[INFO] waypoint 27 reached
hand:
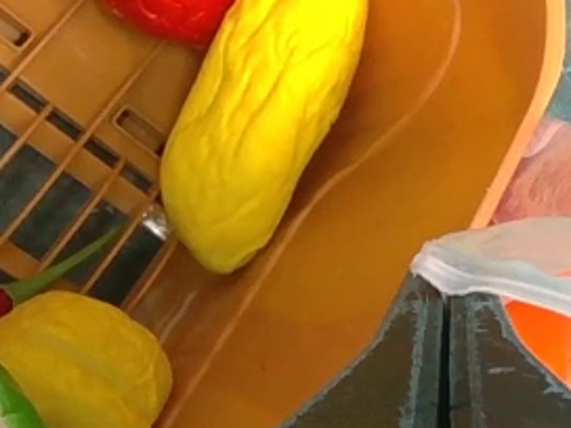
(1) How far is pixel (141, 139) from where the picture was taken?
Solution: approx. 358 mm
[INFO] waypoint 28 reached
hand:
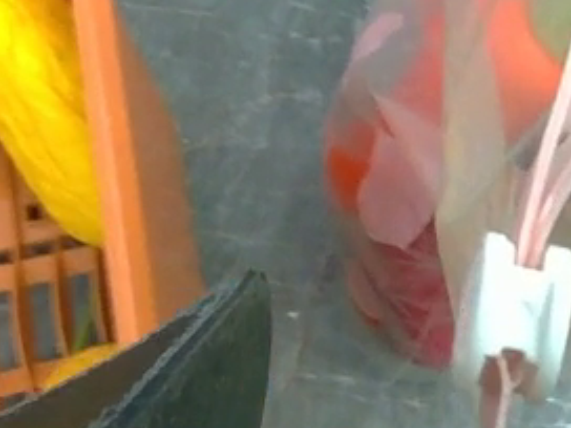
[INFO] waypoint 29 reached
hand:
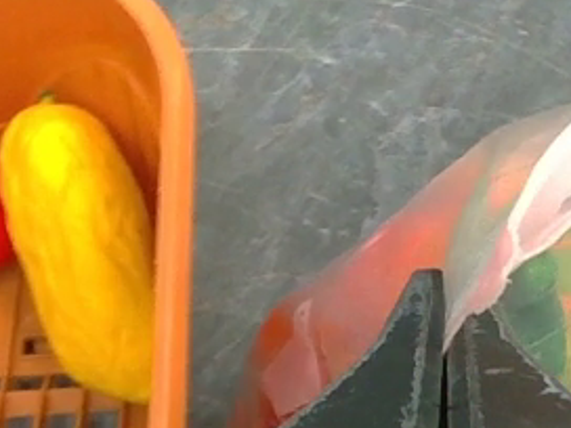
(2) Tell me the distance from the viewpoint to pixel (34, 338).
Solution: approx. 407 mm
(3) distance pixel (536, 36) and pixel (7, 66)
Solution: approx. 286 mm
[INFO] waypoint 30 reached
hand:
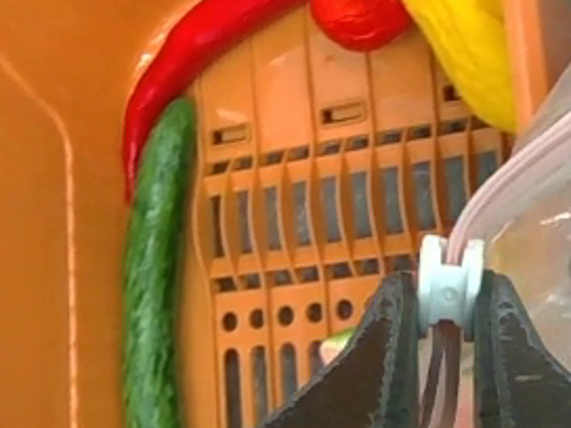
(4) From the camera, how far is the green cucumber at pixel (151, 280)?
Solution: approx. 449 mm
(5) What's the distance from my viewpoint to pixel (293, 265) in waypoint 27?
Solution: approx. 315 mm
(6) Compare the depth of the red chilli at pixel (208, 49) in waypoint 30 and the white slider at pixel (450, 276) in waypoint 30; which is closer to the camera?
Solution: the white slider
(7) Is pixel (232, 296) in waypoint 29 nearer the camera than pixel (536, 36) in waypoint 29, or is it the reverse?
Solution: pixel (232, 296) in waypoint 29
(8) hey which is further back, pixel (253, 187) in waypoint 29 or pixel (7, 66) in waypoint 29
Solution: pixel (253, 187) in waypoint 29
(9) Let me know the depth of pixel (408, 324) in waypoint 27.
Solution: approx. 115 mm
